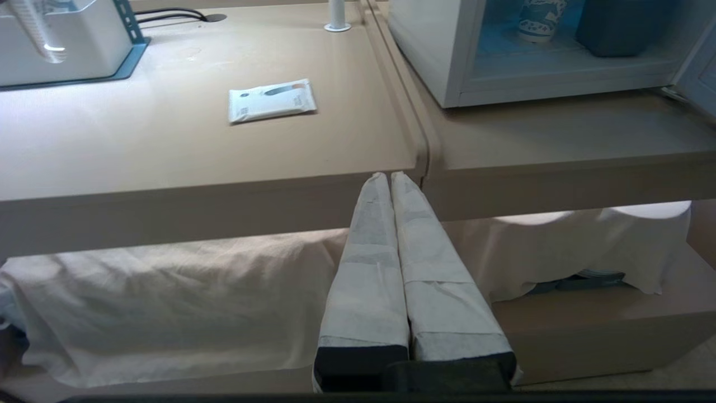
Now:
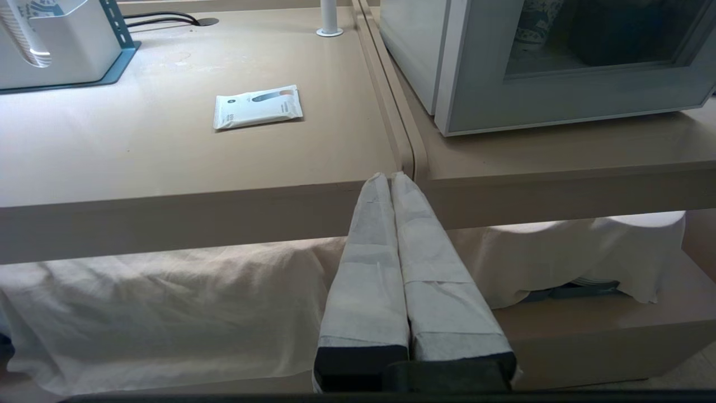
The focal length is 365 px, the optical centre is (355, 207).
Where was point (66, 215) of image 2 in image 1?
[88, 206]
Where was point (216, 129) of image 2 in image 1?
[230, 122]
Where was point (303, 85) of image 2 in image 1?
[314, 79]
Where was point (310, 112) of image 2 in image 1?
[323, 105]
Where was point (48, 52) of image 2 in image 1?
[63, 48]
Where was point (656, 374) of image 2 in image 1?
[660, 365]
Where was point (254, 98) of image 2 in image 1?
[266, 92]
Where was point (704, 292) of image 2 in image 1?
[708, 283]
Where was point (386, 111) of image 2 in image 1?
[398, 103]
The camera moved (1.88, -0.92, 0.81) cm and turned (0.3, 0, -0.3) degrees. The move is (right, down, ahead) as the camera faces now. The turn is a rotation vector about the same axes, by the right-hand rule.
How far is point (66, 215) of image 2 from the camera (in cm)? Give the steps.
In image 1: (88, 206)
Lens distortion: small
Corrected for the turn = (88, 206) rotated by (-0.3, 0, 0.3) degrees = (88, 207)
Shift in x = 88 - 66 = 22 px
Pixels from centre = 88 - 355 = -267 px
Depth = (focal length · move right - pixels from centre · move ahead) / shift = (365 · 1.88 - (-267) · 0.81) / 22 = (686.2 - (-216.27)) / 22 = 902.47 / 22 = 41.0 cm
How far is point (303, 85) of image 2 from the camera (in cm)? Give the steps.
In image 1: (314, 79)
Lens distortion: small
Corrected for the turn = (314, 79) rotated by (-0.3, 0, 0.3) degrees = (315, 81)
Shift in x = 315 - 303 = 12 px
Pixels from centre = 315 - 355 = -40 px
Depth = (focal length · move right - pixels from centre · move ahead) / shift = (365 · 1.88 - (-40) · 0.81) / 12 = (686.2 - (-32.4)) / 12 = 718.6 / 12 = 59.9 cm
